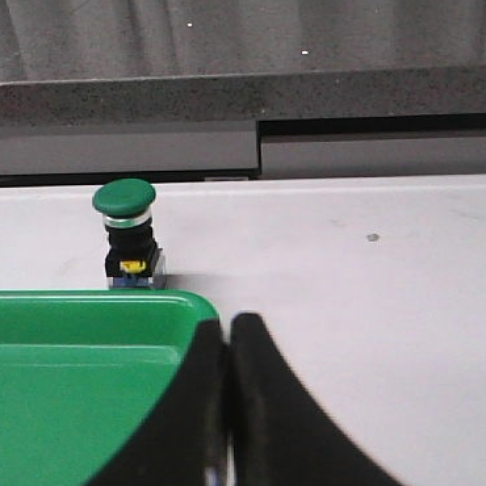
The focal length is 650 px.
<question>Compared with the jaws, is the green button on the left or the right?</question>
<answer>Pretty sure it's left.</answer>
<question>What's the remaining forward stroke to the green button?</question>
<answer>Roughly 25.9 centimeters ahead of the tips.</answer>
